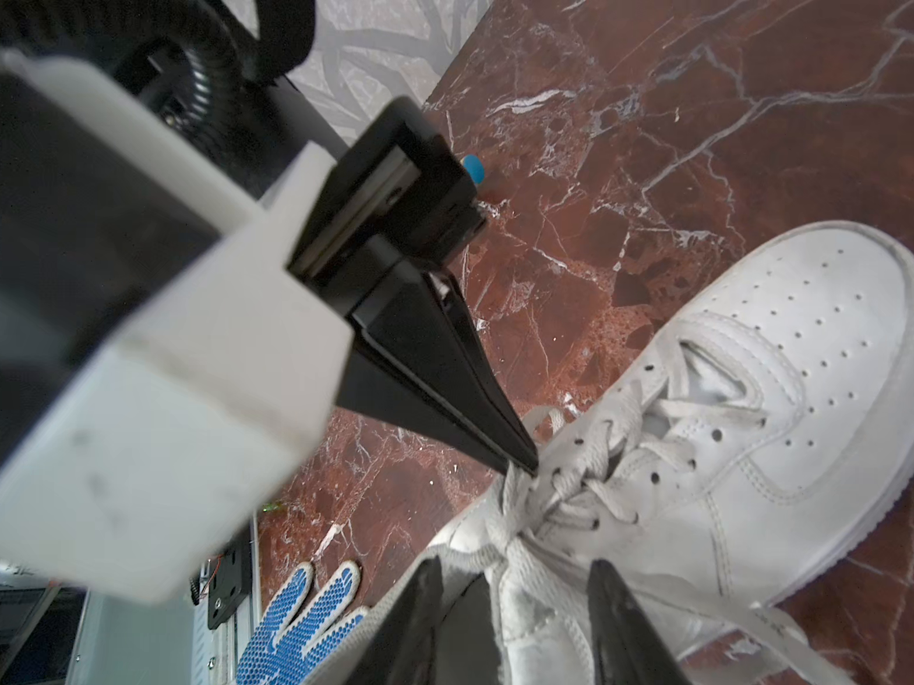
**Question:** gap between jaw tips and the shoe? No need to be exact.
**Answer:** Estimated at 4 inches.

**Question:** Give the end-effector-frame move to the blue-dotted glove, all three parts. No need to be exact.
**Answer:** You'd move 7 inches to the left, 11 inches down and 5 inches forward.

